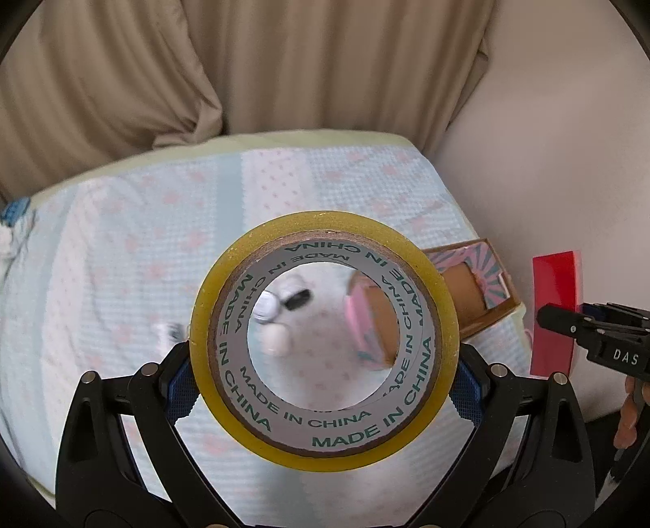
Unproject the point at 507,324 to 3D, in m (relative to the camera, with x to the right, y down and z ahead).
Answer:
(0.429, 0.171, 0.452)

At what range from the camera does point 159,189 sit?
536 millimetres

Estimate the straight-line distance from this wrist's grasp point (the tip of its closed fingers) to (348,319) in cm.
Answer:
32.8

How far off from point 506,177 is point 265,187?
2.391 feet

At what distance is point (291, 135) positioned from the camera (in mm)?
725

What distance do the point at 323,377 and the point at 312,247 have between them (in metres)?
0.361

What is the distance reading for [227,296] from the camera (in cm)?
8.1

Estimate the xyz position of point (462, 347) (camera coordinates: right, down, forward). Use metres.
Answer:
(0.056, 0.039, 0.085)

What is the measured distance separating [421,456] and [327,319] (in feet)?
1.043

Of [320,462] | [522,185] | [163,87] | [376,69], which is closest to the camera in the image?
[320,462]

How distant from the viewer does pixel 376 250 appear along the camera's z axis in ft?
0.283

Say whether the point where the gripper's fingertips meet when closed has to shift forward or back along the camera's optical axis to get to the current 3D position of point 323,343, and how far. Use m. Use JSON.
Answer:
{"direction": "forward", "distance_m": 0.284}

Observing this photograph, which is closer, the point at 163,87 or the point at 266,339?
the point at 266,339

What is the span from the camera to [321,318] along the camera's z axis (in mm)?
440

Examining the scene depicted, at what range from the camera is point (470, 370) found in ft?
0.237

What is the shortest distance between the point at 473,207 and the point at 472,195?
45mm

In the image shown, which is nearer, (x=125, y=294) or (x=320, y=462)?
(x=320, y=462)

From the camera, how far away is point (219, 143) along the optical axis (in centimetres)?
66.2

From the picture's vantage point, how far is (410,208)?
0.606 meters

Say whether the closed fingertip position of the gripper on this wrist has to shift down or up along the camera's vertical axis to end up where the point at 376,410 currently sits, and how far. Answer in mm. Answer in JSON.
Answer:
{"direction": "down", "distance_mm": 31}

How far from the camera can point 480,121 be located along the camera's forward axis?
0.655m

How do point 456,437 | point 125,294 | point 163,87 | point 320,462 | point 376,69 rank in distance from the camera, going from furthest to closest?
point 376,69, point 163,87, point 125,294, point 456,437, point 320,462

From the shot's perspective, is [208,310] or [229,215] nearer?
[208,310]

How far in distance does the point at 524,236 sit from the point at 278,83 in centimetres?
89.3

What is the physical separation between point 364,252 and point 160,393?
0.296 feet

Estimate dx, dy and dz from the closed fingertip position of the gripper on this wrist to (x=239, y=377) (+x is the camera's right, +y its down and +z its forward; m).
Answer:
(-0.033, 0.016, -0.044)

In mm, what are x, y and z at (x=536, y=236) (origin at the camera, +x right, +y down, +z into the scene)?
(628, -43, 542)
